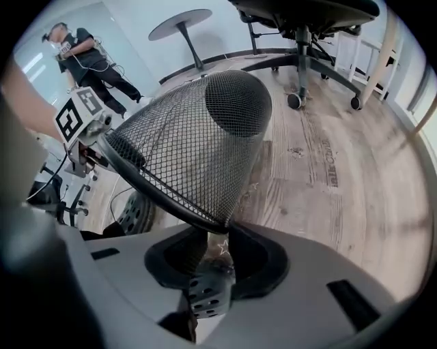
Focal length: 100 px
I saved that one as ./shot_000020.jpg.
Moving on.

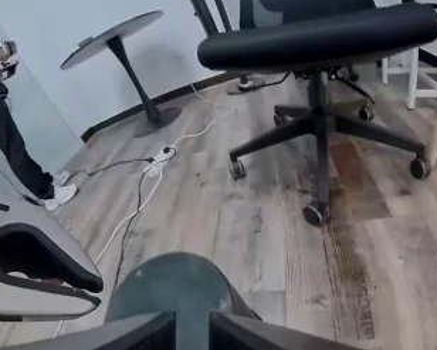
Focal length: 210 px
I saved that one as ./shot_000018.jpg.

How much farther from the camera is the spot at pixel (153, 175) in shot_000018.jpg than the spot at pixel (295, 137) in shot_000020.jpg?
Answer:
79.6 centimeters
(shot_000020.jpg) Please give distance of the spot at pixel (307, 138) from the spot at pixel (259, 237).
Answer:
34.1 centimeters
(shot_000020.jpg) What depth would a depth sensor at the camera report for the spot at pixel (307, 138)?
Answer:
25.5 centimeters
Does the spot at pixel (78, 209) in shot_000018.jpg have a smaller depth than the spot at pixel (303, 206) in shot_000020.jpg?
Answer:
no
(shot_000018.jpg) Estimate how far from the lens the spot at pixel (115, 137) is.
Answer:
186.9 centimeters
